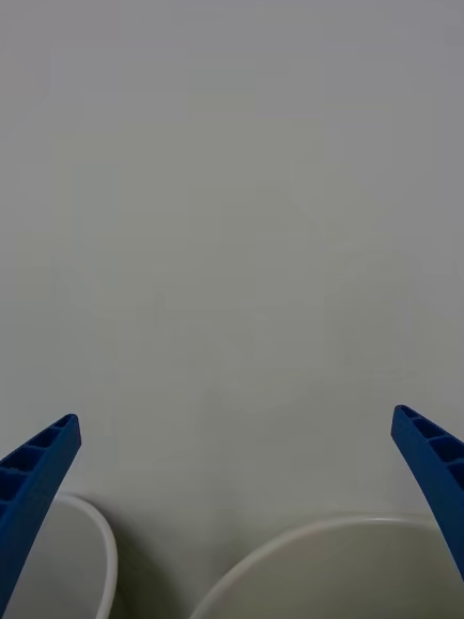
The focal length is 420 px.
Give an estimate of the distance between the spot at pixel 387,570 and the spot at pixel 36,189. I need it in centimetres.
29.1 cm
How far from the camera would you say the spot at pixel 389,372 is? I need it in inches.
8.3 in
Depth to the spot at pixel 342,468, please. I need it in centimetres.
23.5 cm
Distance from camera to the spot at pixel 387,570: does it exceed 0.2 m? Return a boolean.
true
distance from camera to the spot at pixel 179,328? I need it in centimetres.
23.1 cm
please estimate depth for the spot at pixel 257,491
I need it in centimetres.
25.8 cm
